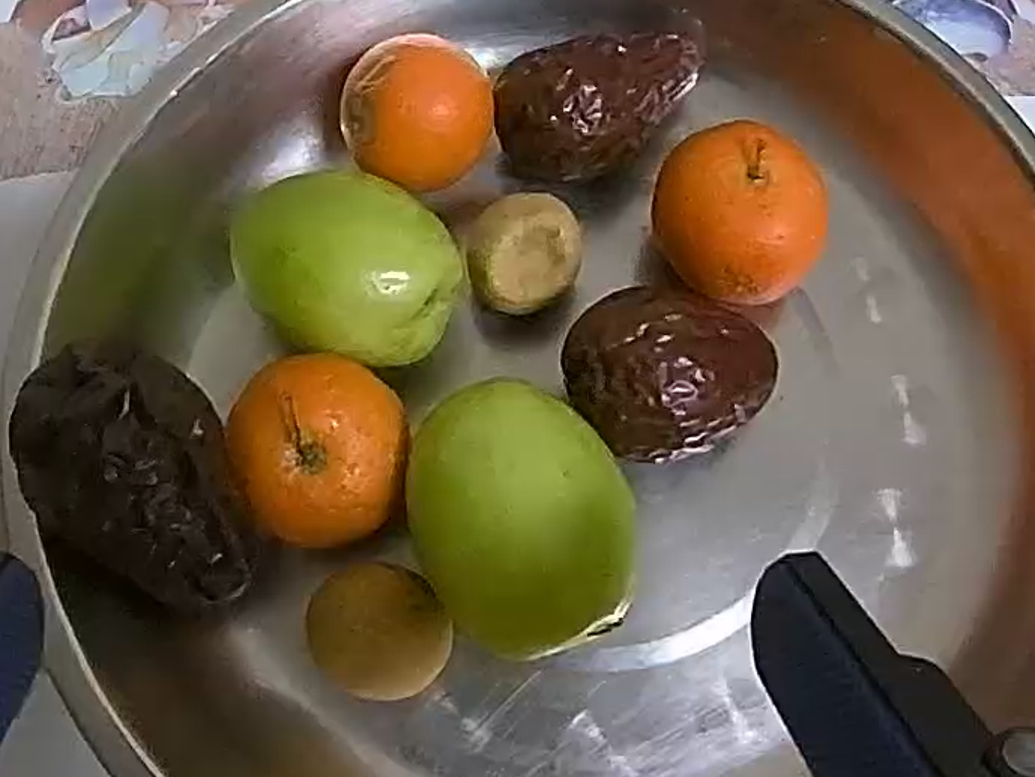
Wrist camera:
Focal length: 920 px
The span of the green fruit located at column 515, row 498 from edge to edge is 4 cm.
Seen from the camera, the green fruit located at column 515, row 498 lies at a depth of 15 cm.
